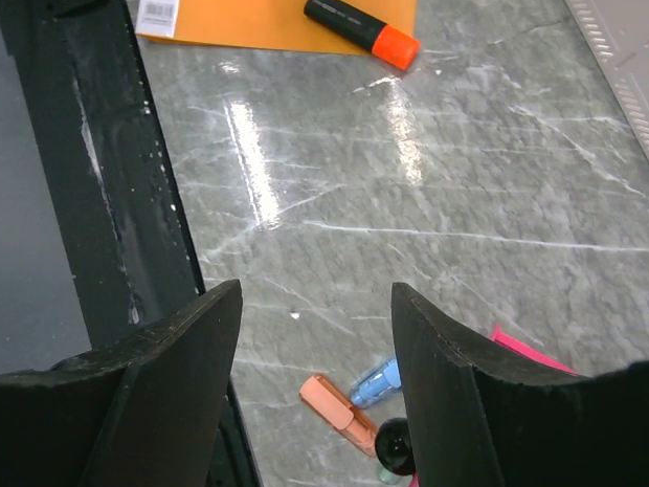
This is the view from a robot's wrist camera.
how far the spot at pixel 428,309 from the spot at pixel 319,163
Measure in metres.
0.270
Tell me how far into the scene the spot at pixel 319,163 sits, measured from the camera. Measure in metres.
0.364
the camera and the spot at pixel 428,309 less than 0.27 m apart?
Yep.
